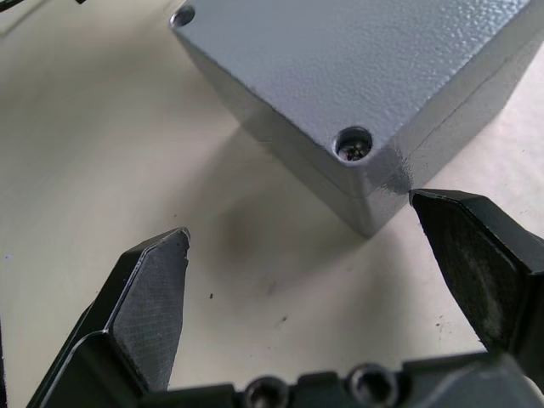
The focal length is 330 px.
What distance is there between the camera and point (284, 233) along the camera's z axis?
128 mm

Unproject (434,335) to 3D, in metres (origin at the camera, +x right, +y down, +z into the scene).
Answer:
(0.050, 0.041, 0.102)

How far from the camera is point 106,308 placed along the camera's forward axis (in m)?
0.06

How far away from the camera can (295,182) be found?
0.14 metres

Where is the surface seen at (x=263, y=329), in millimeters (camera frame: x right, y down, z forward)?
(-3, 45, 116)

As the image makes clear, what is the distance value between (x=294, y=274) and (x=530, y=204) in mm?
81

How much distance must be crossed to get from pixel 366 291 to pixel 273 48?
3.18 inches

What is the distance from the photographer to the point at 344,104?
0.07 meters

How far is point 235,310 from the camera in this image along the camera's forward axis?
0.397 feet

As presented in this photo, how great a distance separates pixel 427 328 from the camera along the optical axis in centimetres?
10.3

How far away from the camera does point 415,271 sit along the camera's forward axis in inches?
4.35

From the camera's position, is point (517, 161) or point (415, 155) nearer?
point (415, 155)

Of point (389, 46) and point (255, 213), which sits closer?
point (389, 46)

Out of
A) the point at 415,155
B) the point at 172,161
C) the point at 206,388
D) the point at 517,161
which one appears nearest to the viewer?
the point at 206,388

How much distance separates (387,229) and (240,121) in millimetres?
74

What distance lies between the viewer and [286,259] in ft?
0.41

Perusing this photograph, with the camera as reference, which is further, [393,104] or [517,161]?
[517,161]

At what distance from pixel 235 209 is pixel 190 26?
6.8 cm

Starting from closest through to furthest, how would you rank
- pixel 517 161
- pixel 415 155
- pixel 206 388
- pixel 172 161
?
pixel 206 388 → pixel 415 155 → pixel 517 161 → pixel 172 161

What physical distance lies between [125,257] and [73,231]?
10.2 centimetres

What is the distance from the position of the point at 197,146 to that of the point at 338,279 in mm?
86

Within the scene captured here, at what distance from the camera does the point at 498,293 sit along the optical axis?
2.56 inches

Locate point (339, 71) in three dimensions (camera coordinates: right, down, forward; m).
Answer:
(0.015, -0.030, 0.076)
